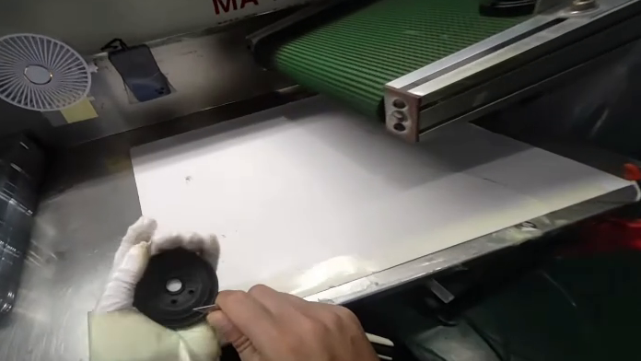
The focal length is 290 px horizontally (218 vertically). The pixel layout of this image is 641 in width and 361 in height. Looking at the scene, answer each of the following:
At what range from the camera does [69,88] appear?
328mm

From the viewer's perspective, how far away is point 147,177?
0.451 metres

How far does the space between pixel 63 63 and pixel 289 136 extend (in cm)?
41.5

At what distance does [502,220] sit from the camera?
43.5 cm

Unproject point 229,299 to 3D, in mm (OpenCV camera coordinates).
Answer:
(-60, 106, 201)

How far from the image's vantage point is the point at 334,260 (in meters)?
0.367

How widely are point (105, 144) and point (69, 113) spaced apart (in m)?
0.281

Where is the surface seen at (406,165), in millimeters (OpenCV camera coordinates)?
(117, -33, 507)

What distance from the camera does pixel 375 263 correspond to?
1.212 ft

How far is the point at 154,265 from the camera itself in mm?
213

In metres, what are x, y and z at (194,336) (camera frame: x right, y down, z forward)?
(-0.081, 0.137, 0.192)

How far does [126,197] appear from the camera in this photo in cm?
40.8

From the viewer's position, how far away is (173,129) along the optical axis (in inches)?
36.95

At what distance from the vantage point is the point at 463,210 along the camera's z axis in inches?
17.48

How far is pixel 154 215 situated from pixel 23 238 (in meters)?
0.210
